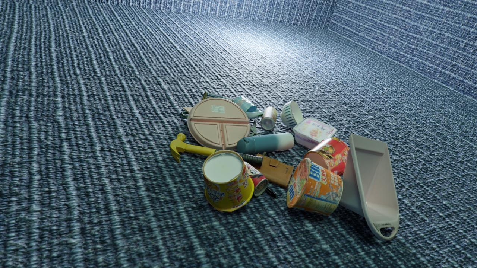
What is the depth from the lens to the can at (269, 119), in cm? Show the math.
Edges: (271, 106), (266, 130)
True size parallel to the image plane ≈ 9.7 cm
Size in the image = √((271 − 266)² + (130 − 106)²) = 25 px
Focal length ≈ 340 px
Depth = focal length × true size / size in the image = 340 × 9.7 / 25 = 131.9 cm
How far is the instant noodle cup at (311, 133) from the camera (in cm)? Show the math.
Edges: (296, 142), (327, 124)
True size parallel to the image plane ≈ 14.0 cm
Size in the image = √((327 − 296)² + (142 − 124)²) = 36 px
Depth = focal length × true size / size in the image = 340 × 14.0 / 36 = 132.2 cm
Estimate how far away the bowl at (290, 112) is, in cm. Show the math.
Edges: (285, 103), (299, 123)
True size parallel to the image plane ≈ 9.8 cm
Size in the image = √((299 − 285)² + (123 − 103)²) = 24 px
Depth = focal length × true size / size in the image = 340 × 9.8 / 24 = 138.8 cm
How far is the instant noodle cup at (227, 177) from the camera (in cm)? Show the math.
Edges: (227, 150), (228, 212)
True size parallel to the image plane ≈ 16.4 cm
Size in the image = √((228 − 227)² + (212 − 150)²) = 62 px
Depth = focal length × true size / size in the image = 340 × 16.4 / 62 = 89.9 cm
